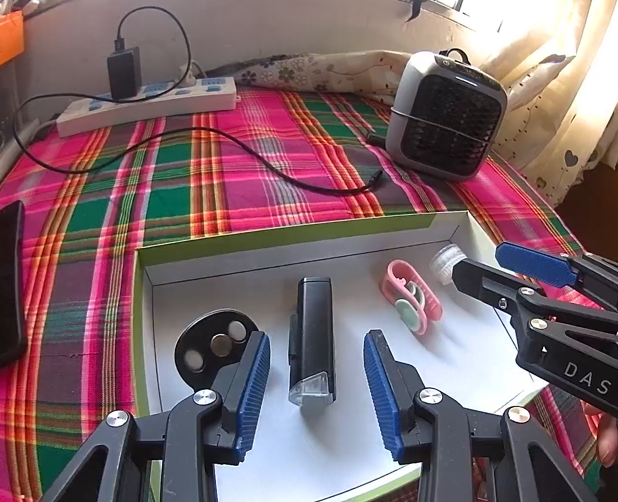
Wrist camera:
Prompt: Where in the image do you see the shallow tray, and how far from the camera (in m)?
Response: (267, 235), 0.173 m

